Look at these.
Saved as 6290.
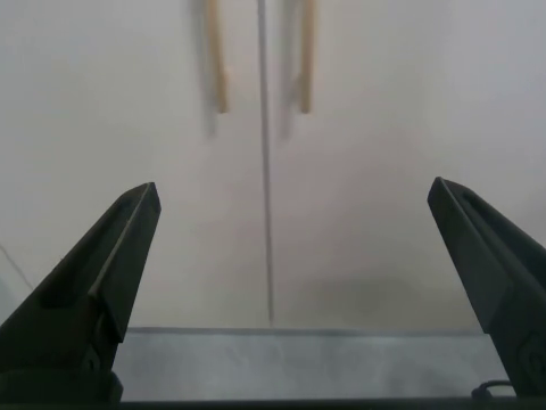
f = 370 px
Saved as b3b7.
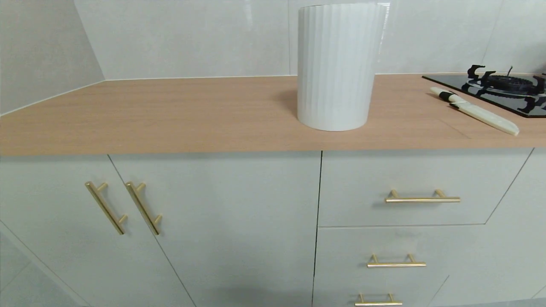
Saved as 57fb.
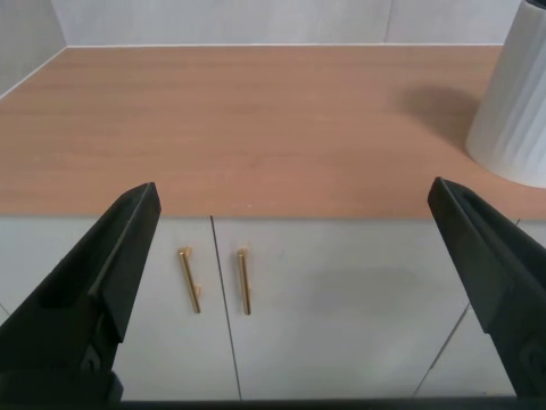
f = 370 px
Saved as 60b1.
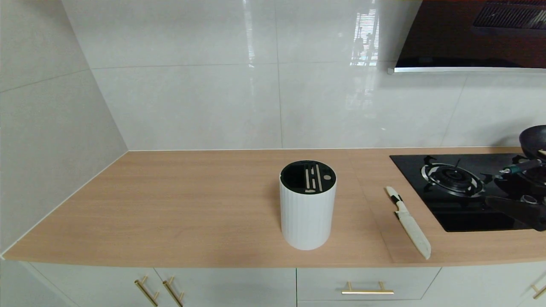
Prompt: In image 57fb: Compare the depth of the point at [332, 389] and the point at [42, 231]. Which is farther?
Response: the point at [332, 389]

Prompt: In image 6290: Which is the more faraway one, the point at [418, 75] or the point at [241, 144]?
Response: the point at [241, 144]

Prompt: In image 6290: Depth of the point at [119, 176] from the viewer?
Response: ~45.3 centimetres

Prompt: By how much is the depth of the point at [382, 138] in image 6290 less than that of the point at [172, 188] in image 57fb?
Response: 6.6 centimetres

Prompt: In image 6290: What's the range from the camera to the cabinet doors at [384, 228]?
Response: ~51.2 centimetres

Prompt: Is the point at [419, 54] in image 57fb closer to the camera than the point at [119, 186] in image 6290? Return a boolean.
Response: false

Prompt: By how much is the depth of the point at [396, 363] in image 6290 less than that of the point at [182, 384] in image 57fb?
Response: 13.3 centimetres

